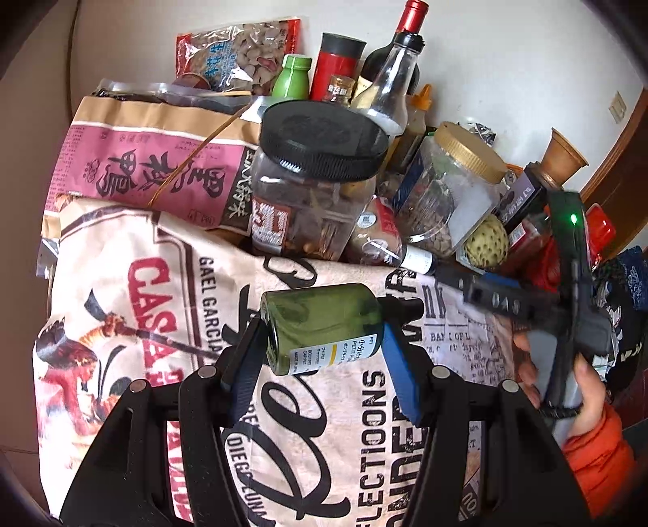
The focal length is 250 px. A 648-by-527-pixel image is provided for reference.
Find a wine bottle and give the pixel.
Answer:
(380, 62)

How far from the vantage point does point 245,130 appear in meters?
0.238

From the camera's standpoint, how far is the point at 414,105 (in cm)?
30.0

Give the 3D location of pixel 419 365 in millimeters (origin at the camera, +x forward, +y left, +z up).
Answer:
(76, -33, -36)

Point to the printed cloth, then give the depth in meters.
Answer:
(162,324), 0.174 meters

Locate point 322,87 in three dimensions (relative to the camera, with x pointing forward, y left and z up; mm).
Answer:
(270, 1, 227)

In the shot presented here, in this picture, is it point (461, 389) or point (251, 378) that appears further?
point (251, 378)

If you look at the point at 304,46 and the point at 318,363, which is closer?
the point at 318,363

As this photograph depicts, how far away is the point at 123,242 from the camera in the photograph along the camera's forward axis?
0.145 m

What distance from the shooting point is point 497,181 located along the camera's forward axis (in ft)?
0.644

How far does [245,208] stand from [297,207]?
0.086m

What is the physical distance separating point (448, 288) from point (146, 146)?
0.381 m

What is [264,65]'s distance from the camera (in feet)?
1.028

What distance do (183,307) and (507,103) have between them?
65.5 cm

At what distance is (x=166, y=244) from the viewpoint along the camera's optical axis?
0.160 metres

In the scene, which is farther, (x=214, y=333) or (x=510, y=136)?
(x=510, y=136)

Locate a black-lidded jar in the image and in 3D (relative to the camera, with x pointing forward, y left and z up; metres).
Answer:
(316,183), at (0.147, 0.005, 0.047)

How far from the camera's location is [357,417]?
0.180 metres

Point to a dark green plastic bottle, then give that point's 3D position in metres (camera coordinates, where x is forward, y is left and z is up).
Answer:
[320, 328], at (0.107, 0.002, -0.030)

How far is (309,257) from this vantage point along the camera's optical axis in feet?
0.702

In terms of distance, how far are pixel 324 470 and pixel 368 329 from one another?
0.472ft
